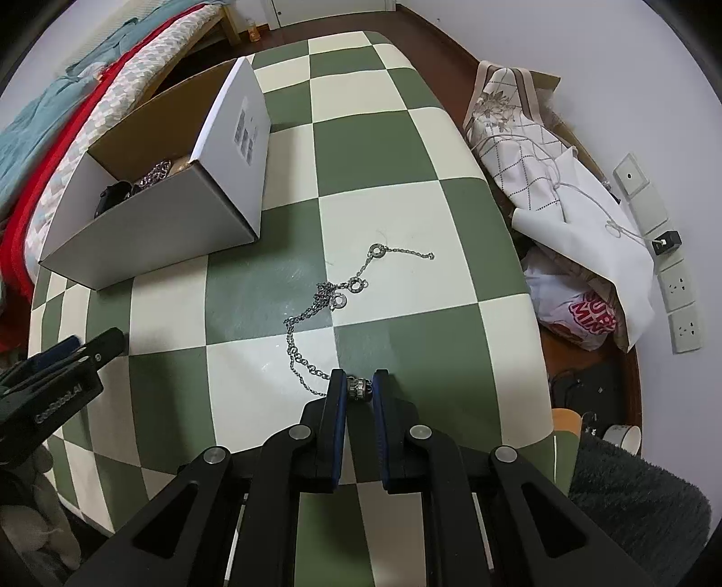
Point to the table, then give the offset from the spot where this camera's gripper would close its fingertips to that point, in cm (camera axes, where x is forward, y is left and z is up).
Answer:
(383, 149), offset (3.7, -1.6, 14.2)

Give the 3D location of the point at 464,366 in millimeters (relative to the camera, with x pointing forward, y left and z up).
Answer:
(127, -52, -29)

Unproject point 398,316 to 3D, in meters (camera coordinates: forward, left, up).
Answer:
(0.137, -0.019, -0.005)

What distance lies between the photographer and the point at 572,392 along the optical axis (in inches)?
18.63

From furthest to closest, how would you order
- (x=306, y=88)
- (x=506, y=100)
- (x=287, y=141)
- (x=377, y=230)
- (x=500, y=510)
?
(x=506, y=100) → (x=306, y=88) → (x=287, y=141) → (x=377, y=230) → (x=500, y=510)

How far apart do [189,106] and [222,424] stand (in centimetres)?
22.7

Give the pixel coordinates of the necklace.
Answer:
(325, 298)

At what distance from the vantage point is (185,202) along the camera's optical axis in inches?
4.17

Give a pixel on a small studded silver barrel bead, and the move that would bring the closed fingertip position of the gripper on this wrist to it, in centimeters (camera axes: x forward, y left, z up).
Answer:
(360, 389), offset (-0.5, 0.1, -0.1)

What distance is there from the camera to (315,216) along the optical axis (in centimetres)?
15.6

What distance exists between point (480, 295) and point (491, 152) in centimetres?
51.0

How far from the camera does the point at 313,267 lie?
0.15m

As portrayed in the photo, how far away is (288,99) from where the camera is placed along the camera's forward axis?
19.4 cm

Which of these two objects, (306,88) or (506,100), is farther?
(506,100)

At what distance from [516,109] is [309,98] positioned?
58.1 cm

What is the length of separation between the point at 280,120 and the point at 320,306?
16.5cm

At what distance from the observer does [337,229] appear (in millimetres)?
152

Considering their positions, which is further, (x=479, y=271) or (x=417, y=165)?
(x=417, y=165)

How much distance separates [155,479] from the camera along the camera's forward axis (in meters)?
0.12

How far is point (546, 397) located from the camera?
11.9cm

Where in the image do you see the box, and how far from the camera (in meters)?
(171, 226), 0.120 meters
